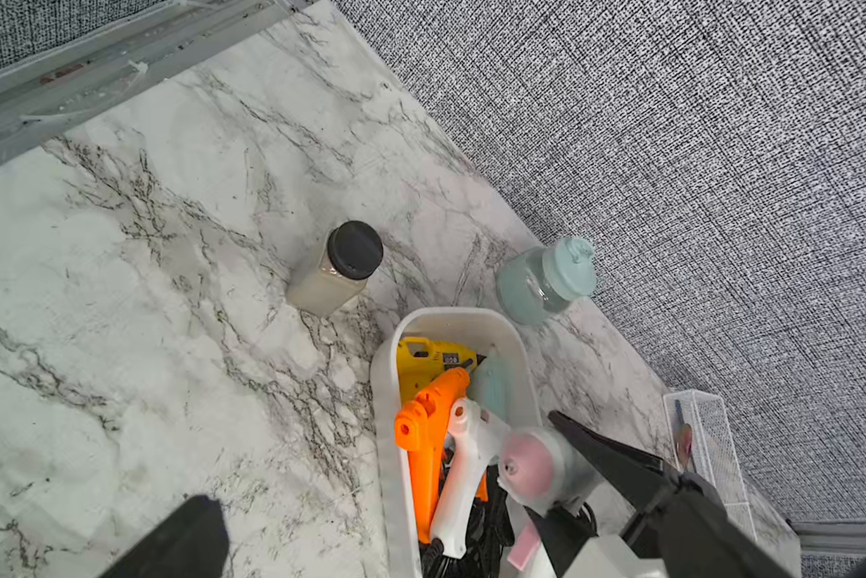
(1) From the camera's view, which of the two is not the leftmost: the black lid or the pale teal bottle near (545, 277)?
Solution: the pale teal bottle
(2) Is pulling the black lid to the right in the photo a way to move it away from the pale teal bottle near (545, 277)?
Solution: no
